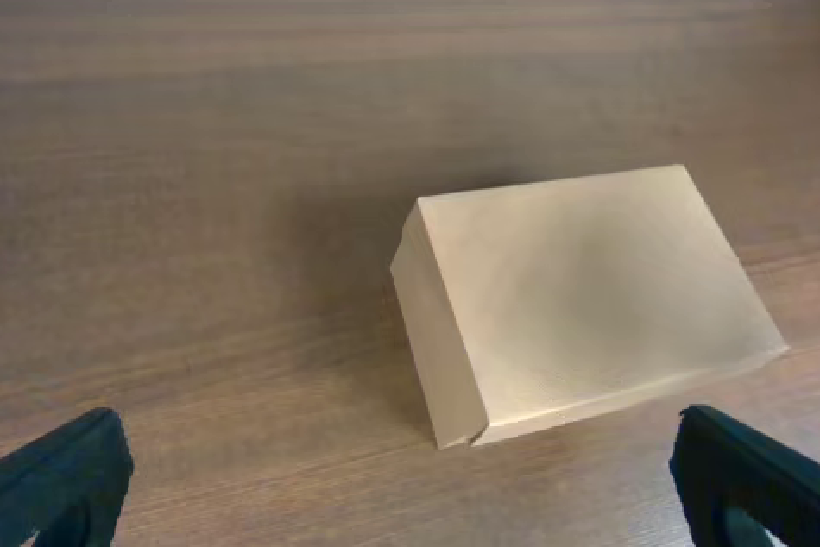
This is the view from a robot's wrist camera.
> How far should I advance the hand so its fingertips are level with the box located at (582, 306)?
19.5 centimetres.
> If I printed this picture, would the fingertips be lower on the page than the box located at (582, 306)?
Yes.
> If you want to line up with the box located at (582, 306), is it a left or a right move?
Hmm, right.
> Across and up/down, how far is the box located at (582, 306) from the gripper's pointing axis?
You'd move 9.8 centimetres to the right and 10.0 centimetres down.
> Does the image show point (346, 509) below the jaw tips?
Yes.
